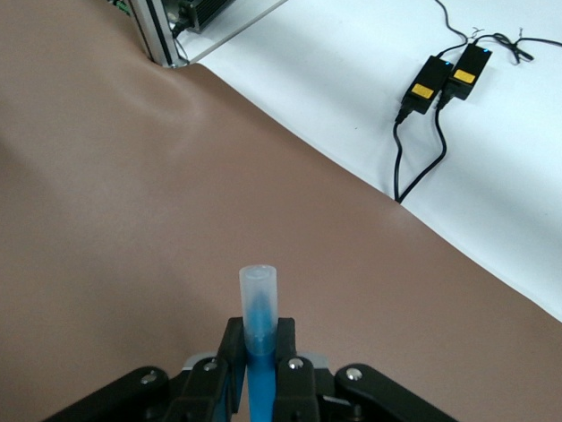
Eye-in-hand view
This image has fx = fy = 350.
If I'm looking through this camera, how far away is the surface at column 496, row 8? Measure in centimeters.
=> Close to 68 cm.
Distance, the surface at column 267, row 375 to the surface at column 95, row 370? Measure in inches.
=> Straight line: 13 in.
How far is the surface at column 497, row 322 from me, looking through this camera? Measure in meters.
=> 0.41 m.
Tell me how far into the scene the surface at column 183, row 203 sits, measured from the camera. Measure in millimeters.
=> It's 483 mm away.
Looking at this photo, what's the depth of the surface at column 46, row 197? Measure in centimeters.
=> Its depth is about 49 cm.
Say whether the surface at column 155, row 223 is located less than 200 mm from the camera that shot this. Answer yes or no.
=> no
